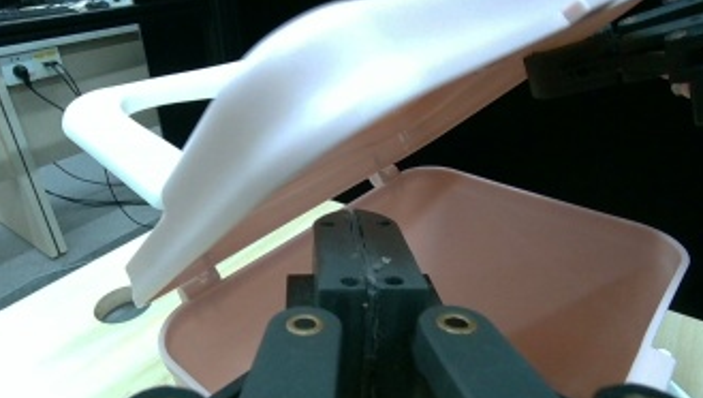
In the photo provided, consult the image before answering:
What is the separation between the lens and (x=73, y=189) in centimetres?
179.9

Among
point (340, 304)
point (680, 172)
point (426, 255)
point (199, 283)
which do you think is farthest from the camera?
point (680, 172)

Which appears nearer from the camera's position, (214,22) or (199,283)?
(199,283)

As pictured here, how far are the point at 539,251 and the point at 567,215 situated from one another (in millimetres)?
30

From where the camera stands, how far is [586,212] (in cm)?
26.6

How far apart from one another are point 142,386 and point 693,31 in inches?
14.25

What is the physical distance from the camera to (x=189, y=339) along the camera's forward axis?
0.640 ft

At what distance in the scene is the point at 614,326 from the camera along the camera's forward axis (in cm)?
26.7

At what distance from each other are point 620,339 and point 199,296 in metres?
0.226

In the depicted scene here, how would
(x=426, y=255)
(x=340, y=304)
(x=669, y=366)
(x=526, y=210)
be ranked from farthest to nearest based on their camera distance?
(x=426, y=255) → (x=526, y=210) → (x=669, y=366) → (x=340, y=304)

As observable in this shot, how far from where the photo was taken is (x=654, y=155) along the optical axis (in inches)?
29.12

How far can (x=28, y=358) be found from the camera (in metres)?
0.329

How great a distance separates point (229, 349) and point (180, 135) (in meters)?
1.259

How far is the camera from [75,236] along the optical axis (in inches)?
60.16

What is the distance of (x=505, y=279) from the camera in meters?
0.314

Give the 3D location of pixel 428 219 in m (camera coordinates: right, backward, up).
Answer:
(0.053, -0.331, -0.015)

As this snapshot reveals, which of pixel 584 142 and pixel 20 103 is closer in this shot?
pixel 584 142

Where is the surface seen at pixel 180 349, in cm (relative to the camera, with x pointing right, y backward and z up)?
(-7.3, -18.9, -6.4)

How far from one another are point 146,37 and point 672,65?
1.241 m

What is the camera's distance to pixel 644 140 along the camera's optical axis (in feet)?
2.430

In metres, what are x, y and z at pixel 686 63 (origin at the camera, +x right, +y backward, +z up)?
(0.137, -0.203, 0.055)

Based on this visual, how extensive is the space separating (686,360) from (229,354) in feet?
1.039

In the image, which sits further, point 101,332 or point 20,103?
point 20,103
